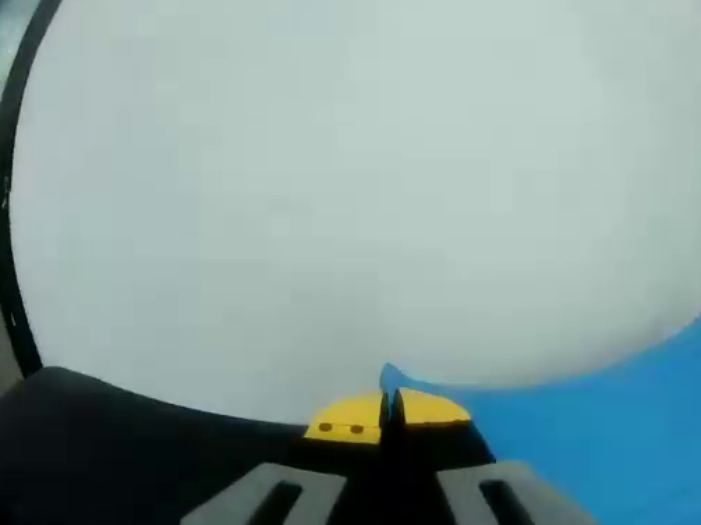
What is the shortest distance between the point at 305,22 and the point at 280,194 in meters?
0.146

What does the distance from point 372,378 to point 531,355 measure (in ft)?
0.527

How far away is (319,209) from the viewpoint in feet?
0.699

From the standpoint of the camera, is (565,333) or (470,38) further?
(565,333)

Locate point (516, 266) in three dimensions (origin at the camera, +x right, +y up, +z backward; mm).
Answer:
(141, -4, -223)

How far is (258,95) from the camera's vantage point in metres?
0.193

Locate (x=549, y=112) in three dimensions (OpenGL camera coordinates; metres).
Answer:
(0.173, 0.136, -0.192)

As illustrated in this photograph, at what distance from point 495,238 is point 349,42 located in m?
0.199

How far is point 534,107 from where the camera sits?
0.192 metres

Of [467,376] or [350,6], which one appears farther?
[467,376]

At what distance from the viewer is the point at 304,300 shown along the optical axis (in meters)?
0.228

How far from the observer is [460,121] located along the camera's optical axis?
7.79 inches

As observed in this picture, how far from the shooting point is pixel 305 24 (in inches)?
7.05

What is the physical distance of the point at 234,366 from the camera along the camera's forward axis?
241 millimetres

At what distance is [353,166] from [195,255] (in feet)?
0.476

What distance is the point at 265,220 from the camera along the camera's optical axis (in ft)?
0.704

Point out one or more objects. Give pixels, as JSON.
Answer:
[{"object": "dark tabletop", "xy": [101, 461]}, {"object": "blue cloth", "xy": [616, 440]}]
